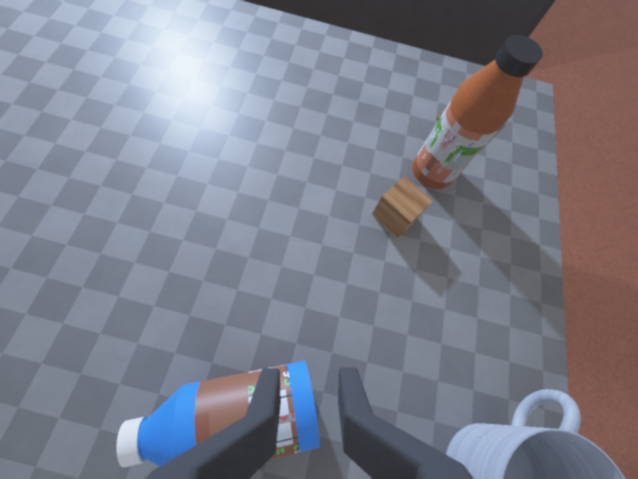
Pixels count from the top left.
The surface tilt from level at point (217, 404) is 26 degrees.
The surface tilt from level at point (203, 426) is 4 degrees.
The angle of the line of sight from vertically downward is 23 degrees.
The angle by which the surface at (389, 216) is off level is 90 degrees.
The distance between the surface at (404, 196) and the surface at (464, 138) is 0.076 m.
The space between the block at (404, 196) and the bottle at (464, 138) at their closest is 0.039 m.
